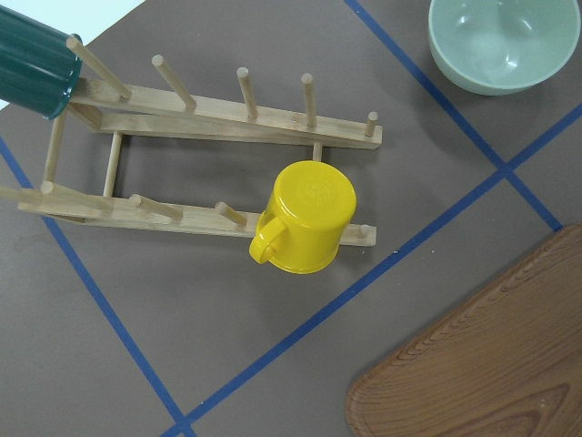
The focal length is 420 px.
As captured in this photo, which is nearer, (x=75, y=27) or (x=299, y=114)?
(x=299, y=114)

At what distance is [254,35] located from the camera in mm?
463

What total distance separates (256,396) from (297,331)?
2.85 inches

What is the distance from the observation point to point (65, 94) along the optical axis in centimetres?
34.1

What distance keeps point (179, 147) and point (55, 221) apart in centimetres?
15.4

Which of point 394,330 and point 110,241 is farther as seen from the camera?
point 110,241

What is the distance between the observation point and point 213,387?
41.0 centimetres

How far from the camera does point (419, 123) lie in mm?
433

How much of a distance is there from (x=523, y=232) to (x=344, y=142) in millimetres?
194

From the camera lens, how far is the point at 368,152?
17.06 inches

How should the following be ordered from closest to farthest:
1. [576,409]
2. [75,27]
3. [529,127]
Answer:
[576,409] → [529,127] → [75,27]

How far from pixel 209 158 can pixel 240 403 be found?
24.7 cm

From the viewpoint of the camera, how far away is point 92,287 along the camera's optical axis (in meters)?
0.435

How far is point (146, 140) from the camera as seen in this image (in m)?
0.455

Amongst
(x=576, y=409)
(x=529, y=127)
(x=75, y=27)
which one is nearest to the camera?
(x=576, y=409)

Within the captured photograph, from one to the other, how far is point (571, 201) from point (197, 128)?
378 millimetres

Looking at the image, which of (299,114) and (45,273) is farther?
(45,273)

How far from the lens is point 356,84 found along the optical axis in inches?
17.52

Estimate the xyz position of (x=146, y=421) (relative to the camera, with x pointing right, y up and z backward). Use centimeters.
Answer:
(-14.0, -19.5, -41.0)

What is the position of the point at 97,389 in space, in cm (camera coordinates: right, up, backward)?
(-19.2, -16.8, -41.8)

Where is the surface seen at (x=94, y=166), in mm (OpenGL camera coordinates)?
(-212, 58, -455)

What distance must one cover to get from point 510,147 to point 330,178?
0.213 metres

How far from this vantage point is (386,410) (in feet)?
1.263
